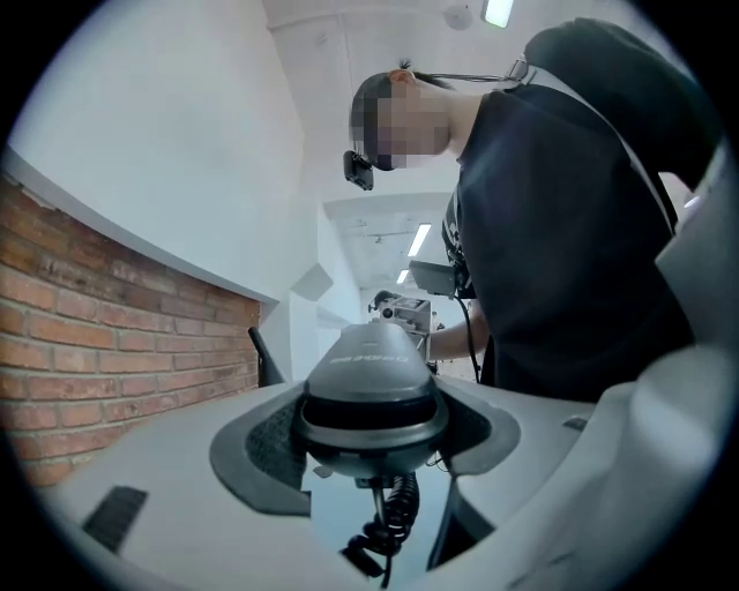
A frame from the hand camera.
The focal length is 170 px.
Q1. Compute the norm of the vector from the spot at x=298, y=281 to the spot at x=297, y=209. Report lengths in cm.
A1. I get 49.1 centimeters.

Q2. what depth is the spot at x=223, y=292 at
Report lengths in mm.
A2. Depth: 598 millimeters.

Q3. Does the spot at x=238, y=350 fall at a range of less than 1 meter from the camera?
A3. Yes

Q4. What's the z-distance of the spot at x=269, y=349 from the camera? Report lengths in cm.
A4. About 79.9 centimeters from the camera.

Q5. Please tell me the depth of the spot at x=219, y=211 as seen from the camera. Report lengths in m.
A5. I'd say 0.446 meters.

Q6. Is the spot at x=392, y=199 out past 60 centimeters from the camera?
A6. Yes

